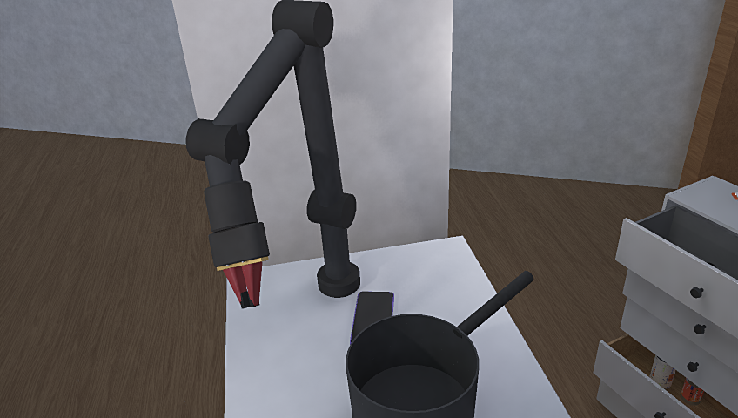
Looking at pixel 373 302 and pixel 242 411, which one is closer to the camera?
pixel 242 411

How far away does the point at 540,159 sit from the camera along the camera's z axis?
11.186 ft

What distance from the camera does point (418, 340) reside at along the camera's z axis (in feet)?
3.285

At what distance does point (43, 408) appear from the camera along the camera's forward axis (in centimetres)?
217.9

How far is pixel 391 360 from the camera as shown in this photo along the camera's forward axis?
3.346 feet

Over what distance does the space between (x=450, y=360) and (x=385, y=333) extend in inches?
4.64

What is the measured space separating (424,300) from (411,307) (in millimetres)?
33

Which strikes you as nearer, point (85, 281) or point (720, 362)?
point (720, 362)

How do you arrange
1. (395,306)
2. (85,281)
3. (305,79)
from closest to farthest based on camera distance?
(305,79) → (395,306) → (85,281)

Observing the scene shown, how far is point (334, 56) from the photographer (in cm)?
124.2

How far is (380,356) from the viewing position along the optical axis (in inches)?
39.52

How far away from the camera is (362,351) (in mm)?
964

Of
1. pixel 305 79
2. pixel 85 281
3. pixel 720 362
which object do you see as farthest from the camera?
pixel 85 281

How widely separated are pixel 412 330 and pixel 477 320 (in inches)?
4.35

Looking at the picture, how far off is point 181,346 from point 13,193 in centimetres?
195.5

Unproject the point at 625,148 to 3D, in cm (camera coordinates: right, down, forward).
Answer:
(139.6, -32.9, 323.4)

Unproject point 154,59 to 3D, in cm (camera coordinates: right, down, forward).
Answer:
(-138.0, -96.0, 382.0)

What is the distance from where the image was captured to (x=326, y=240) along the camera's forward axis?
115.0cm

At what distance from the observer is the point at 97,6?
3737 millimetres

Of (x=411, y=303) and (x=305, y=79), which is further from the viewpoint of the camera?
(x=411, y=303)

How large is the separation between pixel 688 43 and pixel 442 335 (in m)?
2.586

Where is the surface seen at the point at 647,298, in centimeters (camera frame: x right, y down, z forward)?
(82.1, 26.3, 175.3)

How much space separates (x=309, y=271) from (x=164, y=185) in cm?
259.3
